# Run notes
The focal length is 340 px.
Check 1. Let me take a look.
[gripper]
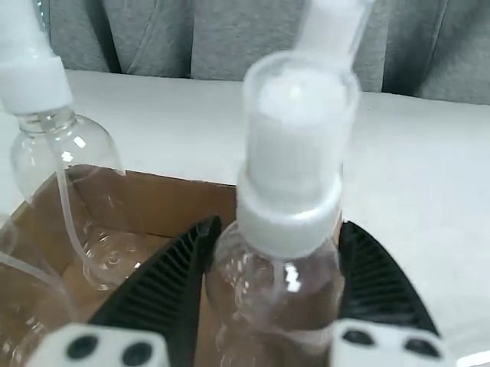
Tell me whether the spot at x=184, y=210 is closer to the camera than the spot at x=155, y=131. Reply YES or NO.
YES
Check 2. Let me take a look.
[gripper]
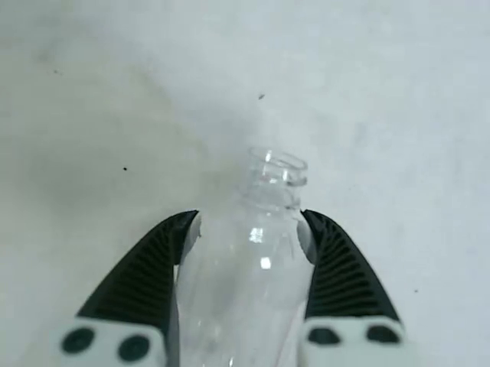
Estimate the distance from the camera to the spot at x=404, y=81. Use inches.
5.2
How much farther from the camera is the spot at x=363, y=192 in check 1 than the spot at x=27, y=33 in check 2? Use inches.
6.5
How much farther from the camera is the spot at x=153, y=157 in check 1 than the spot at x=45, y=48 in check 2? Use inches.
7.8
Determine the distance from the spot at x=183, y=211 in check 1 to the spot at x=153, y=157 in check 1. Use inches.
4.2
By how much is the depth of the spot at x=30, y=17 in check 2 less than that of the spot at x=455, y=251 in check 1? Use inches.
5.1
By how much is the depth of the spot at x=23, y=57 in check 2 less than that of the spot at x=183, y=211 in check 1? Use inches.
4.3
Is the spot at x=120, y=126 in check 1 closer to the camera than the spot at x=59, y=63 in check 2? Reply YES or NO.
NO
